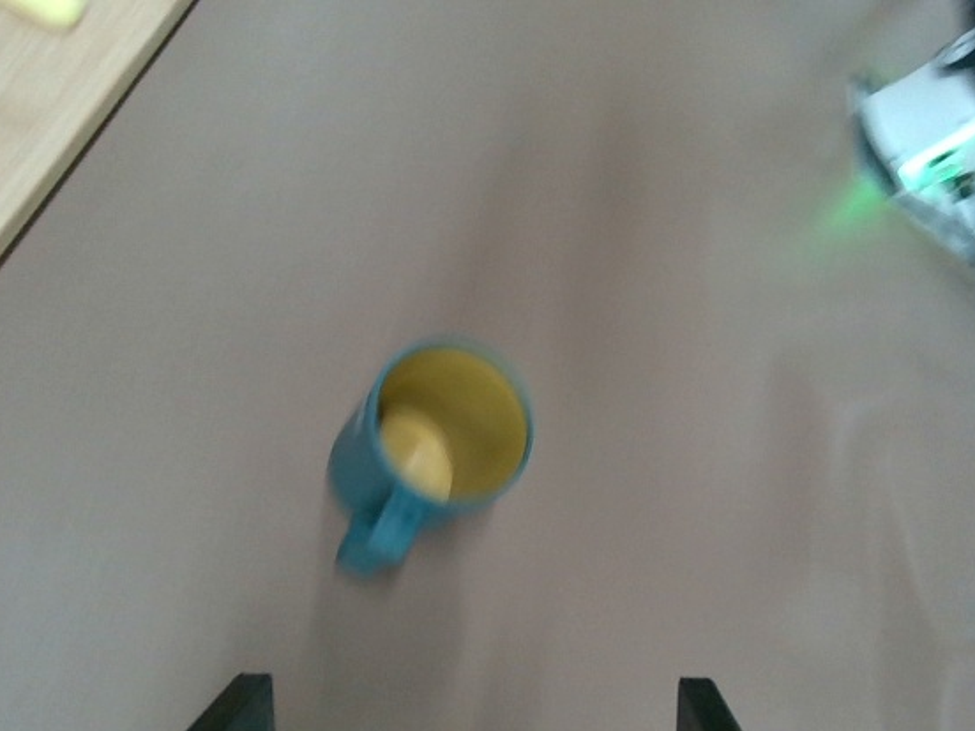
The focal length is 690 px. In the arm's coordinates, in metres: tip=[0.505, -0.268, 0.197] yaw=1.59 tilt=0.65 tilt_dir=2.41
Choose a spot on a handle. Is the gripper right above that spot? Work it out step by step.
Handle: at (378, 539)
Where the gripper would land: (307, 696)
Error right in the picture: about 0.015 m
Error up in the picture: about 0.068 m
Picture right, in the arm's axes = (cos(yaw), sin(yaw)) = (cos(1.59), sin(1.59)) = (-0.019, 1.000)
Picture up, in the arm's axes = (-sin(yaw), cos(yaw)) = (-1.000, -0.019)
Move = error right * picture right + error up * picture up = 0.015 * (-0.019, 1.000) + 0.068 * (-1.000, -0.019) = (-0.068, 0.014) m
Target = tip + move = (0.505, -0.268) + (-0.068, 0.014) = (0.437, -0.254) m
Length of the move = sqrt((-0.068)^2 + 0.014^2) = 0.069 m
Lined up (within 0.02 m)? 0.069 >= 0.02, so no
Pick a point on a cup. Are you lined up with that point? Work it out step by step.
Cup: at (437, 440)
Where the gripper would land: (307, 696)
Error right in the picture: about 0.056 m
Error up in the picture: about 0.136 m
Picture right, in the arm's axes = (cos(yaw), sin(yaw)) = (cos(1.59), sin(1.59)) = (-0.019, 1.000)
Picture up, in the arm's axes = (-sin(yaw), cos(yaw)) = (-1.000, -0.019)
Move = error right * picture right + error up * picture up = 0.056 * (-0.019, 1.000) + 0.136 * (-1.000, -0.019) = (-0.137, 0.053) m
Target = tip + move = (0.505, -0.268) + (-0.137, 0.053) = (0.368, -0.215) m
Length of the move = sqrt((-0.137)^2 + 0.053^2) = 0.147 m
Lined up (within 0.02 m)? 0.147 >= 0.02, so no
